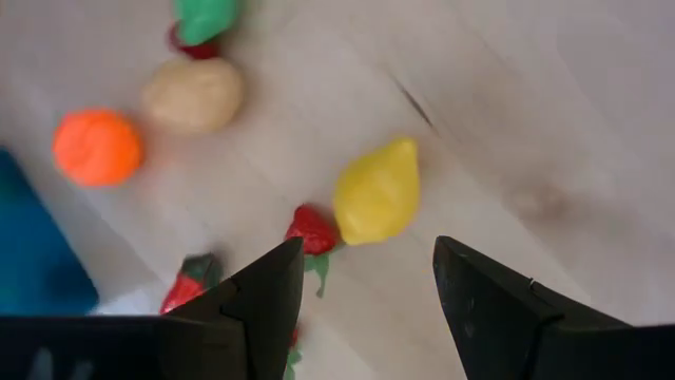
Would pushing the yellow pear-shaped toy away from the orange located at (97, 148) send it rightward in this image?
=> yes
If a scanner bar swept this photo starting at its right side, which would it pass over sooner, the yellow pear-shaped toy or the orange located at (97, 148)?
=> the yellow pear-shaped toy
